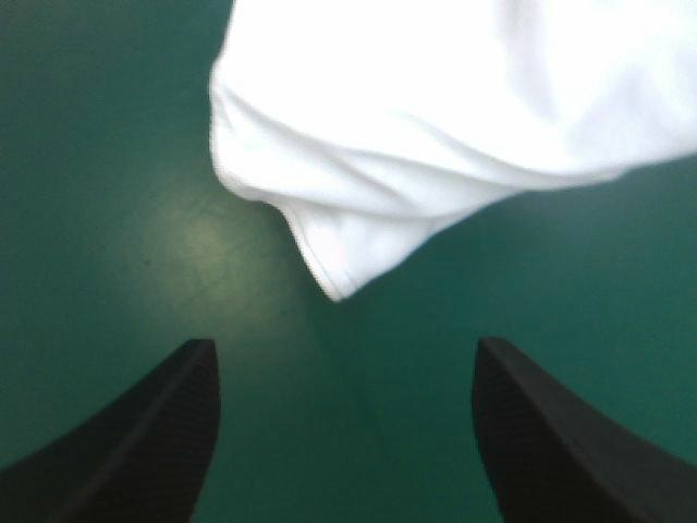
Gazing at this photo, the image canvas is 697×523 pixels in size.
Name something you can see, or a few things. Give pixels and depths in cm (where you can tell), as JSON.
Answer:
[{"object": "teal-green cover", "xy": [99, 218], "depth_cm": 18.9}, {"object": "T-shirt", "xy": [457, 109]}]

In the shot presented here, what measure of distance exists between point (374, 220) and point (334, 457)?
0.099 metres

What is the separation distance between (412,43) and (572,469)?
0.386 feet

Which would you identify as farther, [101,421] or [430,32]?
[430,32]

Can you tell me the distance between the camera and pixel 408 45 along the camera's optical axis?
0.153m

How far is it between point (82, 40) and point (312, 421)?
0.501 feet

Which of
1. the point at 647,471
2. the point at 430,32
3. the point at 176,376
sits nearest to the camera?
the point at 647,471

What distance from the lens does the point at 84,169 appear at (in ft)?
0.607

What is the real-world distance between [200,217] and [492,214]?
0.323ft

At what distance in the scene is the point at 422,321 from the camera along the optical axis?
0.618 feet

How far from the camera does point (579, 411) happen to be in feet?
0.283

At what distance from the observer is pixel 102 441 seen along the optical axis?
3.03 inches

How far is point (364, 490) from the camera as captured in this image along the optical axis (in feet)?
0.680

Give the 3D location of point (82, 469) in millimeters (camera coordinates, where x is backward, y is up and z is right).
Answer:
(-70, -30, -34)

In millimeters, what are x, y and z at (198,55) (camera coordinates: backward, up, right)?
(-172, 57, -46)

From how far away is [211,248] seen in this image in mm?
189

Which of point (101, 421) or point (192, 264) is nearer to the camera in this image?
point (101, 421)

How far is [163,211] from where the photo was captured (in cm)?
18.7
